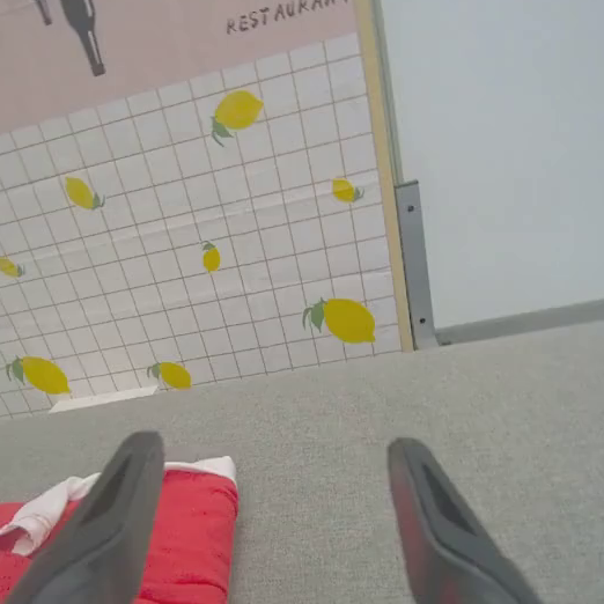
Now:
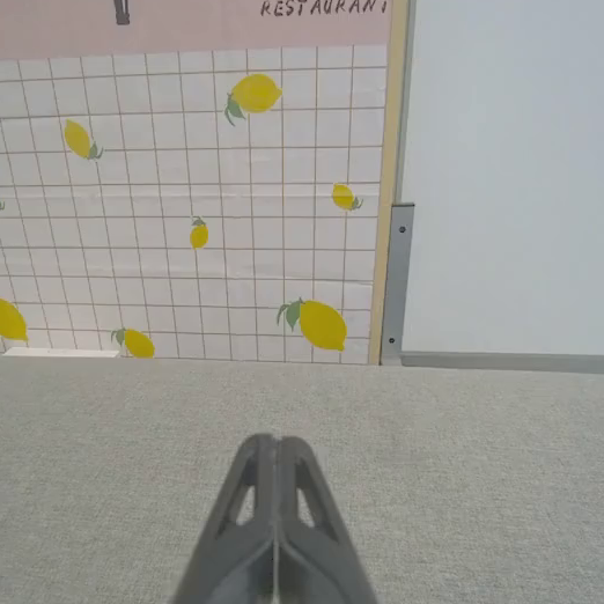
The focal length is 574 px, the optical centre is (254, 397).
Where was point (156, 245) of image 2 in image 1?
[173, 277]
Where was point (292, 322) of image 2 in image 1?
[318, 323]
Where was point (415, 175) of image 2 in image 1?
[411, 155]
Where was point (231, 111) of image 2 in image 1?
[218, 133]
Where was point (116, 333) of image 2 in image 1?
[151, 369]
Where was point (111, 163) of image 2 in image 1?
[115, 208]
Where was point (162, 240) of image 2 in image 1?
[177, 270]
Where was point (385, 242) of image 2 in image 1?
[395, 225]
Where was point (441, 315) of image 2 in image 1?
[467, 284]
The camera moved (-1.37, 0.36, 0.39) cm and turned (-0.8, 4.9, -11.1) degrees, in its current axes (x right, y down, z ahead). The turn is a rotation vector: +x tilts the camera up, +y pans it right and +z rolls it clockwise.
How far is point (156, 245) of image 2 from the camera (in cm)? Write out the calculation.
Match in image 1: (173, 277)
Lens distortion: small
With the camera's turn undone = (173, 277) rotated by (0.8, -4.9, 11.1) degrees = (148, 249)
Shift in x = 148 - 156 = -8 px, too small to triangulate
Depth ≈ 94.8 cm
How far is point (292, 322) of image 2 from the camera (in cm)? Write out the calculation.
Match in image 1: (318, 323)
Lens distortion: small
With the camera's turn undone = (318, 323) rotated by (0.8, -4.9, 11.1) degrees = (283, 324)
Shift in x = 283 - 292 = -9 px, too small to triangulate
Depth ≈ 97.5 cm
